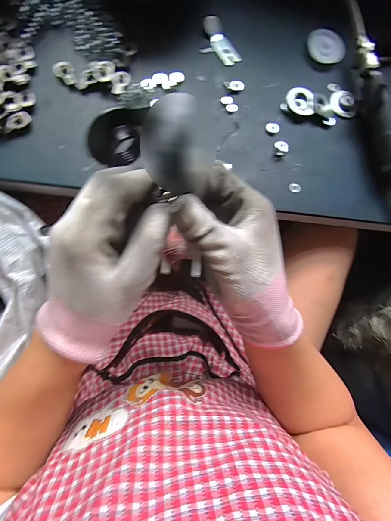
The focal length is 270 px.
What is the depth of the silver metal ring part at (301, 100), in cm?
36.5
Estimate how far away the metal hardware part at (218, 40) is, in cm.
35.6
